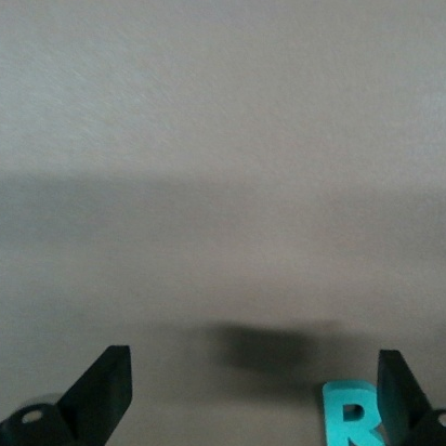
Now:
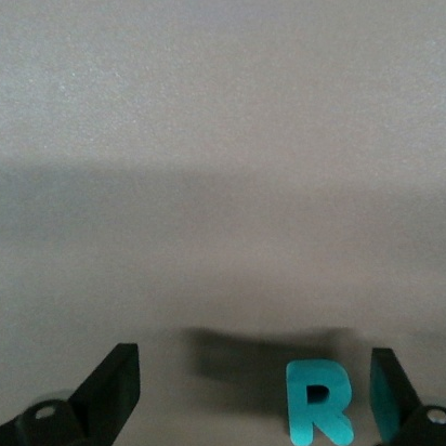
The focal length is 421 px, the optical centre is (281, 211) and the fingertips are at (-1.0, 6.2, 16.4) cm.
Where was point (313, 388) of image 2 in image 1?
[349, 407]
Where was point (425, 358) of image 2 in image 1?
[440, 361]
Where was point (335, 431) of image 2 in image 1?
out of view
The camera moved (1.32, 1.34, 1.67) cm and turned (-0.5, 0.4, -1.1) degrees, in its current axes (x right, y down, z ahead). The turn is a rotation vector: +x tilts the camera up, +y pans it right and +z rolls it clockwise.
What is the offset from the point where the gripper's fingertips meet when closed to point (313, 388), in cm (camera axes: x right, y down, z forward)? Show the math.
Match in image 1: (349, 407)
Lens distortion: small
Corrected for the turn = (349, 407) rotated by (0.5, -0.4, 1.1) degrees = (342, 404)
Parallax in x = 342 - 313 = 29 px
Pixels from centre = 342 - 281 = 61 px
Depth = (focal length * move right - pixels from centre * move ahead) / parallax = (421 * 1.32 - 61 * 1.67) / 29 = (555.72 - 101.87) / 29 = 453.85 / 29 = 15.7 cm
Right of the camera = (x - centre x) * depth / focal length = (313 - 281) * 15.7 / 421 = 1.2 cm
Down from the camera = (y - centre y) * depth / focal length = (388 - 211) * 15.7 / 421 = 6.6 cm
From the fingertips = (right, down, depth) - fingertips = (1.2, 6.6, 15.7) - (-1.0, 6.2, 16.4) = (2.2, 0.4, -0.7) cm
Between the fingers? maybe
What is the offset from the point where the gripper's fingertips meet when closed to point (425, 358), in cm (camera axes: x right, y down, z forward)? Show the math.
Match in image 1: (440, 361)
Lens distortion: small
Corrected for the turn = (440, 361) rotated by (0.5, -0.4, 1.1) degrees = (433, 359)
Parallax in x = 433 - 425 = 8 px, too small to triangulate
Depth ≈ 16.8 cm
Right of the camera = (x - centre x) * depth / focal length = (425 - 281) * 16.8 / 421 = 5.7 cm
Down from the camera = (y - centre y) * depth / focal length = (358 - 211) * 16.8 / 421 = 5.9 cm
From the fingertips = (right, down, depth) - fingertips = (5.7, 5.9, 16.8) - (-1.0, 6.2, 16.4) = (6.7, -0.3, 0.4) cm
Between the fingers? no
